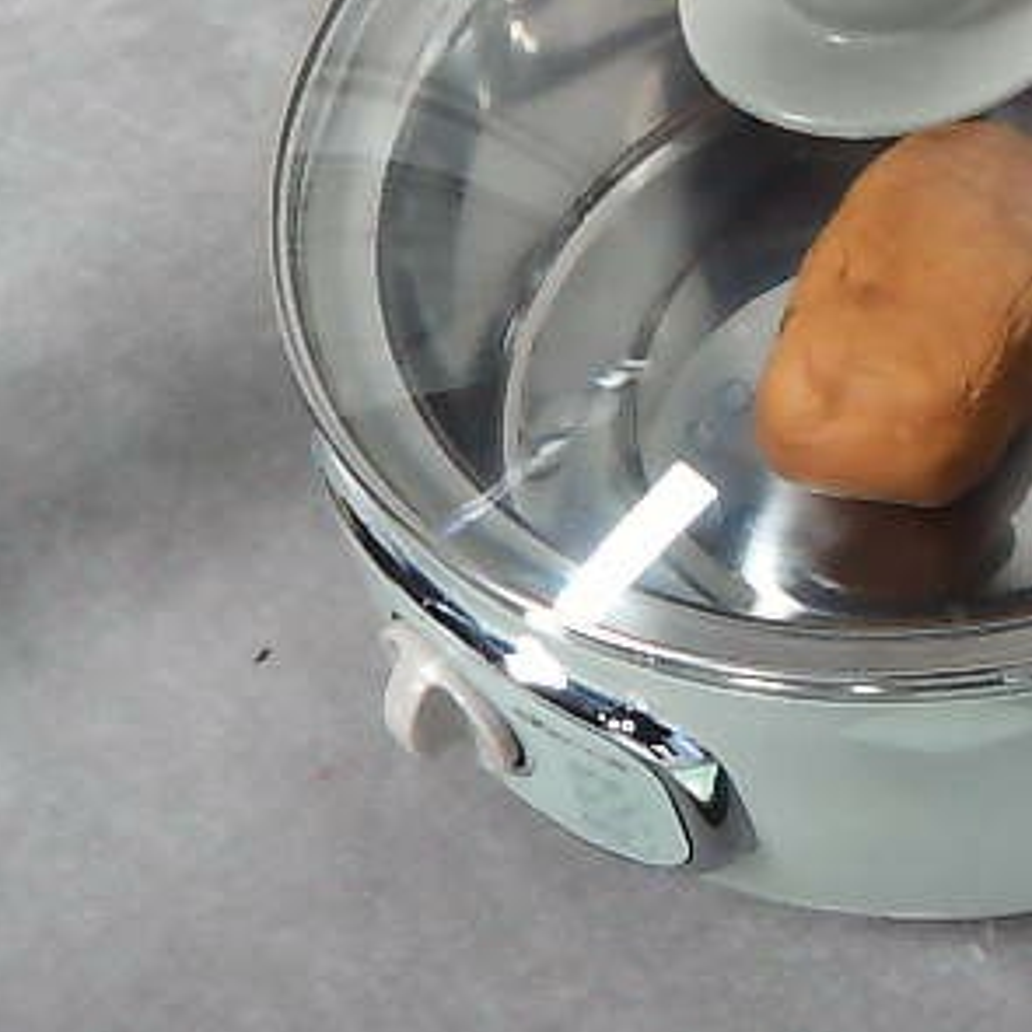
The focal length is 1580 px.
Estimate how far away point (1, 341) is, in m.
0.515
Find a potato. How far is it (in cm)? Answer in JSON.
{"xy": [921, 341], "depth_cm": 31.1}
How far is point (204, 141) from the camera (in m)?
0.527
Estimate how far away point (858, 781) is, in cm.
27.3
